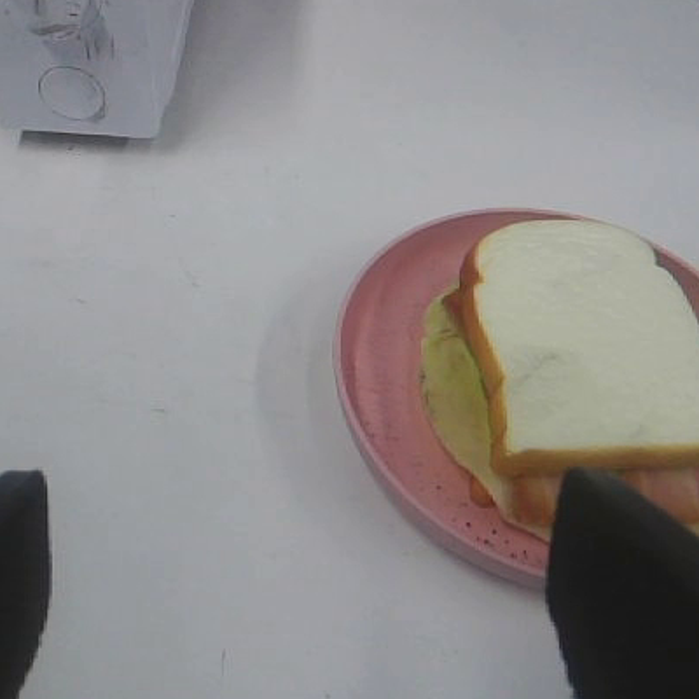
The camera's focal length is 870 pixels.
The gripper tips — how far from the round pink plate at (392, 296) in m? -> 0.334 metres in a straight line.
Distance-wise, which is closer to the fingertips: the sandwich at (567, 353) or the microwave at (53, 16)? -> The sandwich is the nearer one.
